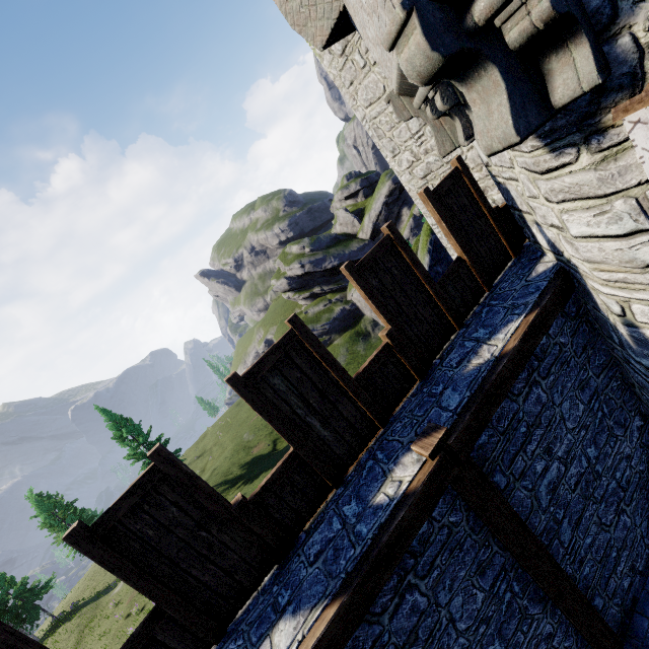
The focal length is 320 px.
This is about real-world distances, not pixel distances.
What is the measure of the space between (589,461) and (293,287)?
51646 millimetres

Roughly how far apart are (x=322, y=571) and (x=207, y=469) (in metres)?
49.6

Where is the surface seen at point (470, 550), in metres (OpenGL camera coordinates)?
(1.74, -2.69, -3.87)

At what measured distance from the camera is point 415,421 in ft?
13.9

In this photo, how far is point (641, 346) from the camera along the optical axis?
12.8 feet

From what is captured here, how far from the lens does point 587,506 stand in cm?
485

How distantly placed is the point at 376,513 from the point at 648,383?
414 centimetres

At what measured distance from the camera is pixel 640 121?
228 centimetres

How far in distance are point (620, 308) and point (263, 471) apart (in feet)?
120

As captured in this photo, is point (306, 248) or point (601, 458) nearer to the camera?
point (601, 458)

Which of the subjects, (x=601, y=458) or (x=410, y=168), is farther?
(x=410, y=168)

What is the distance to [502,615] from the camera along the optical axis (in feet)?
13.3

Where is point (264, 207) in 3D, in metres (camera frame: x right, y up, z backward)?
(-14.77, 28.67, -79.44)

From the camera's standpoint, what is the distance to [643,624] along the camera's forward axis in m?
5.00

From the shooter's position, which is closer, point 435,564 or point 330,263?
point 435,564

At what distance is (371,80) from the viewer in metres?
8.02

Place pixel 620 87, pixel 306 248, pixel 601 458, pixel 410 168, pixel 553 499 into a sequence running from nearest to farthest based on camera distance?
pixel 620 87
pixel 553 499
pixel 601 458
pixel 410 168
pixel 306 248

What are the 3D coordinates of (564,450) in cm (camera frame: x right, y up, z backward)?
(345, -182, -467)

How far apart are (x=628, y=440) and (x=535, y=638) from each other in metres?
3.34

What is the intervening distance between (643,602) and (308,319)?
48.2 m

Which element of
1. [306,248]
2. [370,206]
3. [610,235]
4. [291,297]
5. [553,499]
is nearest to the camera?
[610,235]

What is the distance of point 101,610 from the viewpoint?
29.5m

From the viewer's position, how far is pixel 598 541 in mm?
4938
